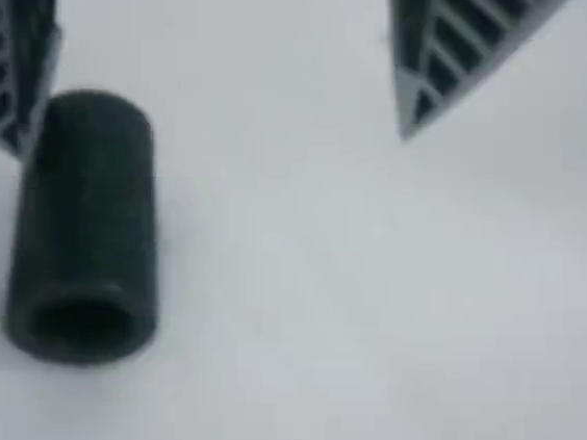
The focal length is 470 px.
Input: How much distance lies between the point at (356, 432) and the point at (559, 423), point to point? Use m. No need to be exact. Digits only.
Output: 0.09
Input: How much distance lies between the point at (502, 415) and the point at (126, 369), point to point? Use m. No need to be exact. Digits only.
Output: 0.16
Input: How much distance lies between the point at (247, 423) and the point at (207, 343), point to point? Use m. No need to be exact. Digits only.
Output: 0.04
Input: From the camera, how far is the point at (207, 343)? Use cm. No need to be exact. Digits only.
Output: 21
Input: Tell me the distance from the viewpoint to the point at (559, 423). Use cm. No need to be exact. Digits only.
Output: 20
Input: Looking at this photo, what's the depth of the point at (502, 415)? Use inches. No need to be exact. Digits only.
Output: 8
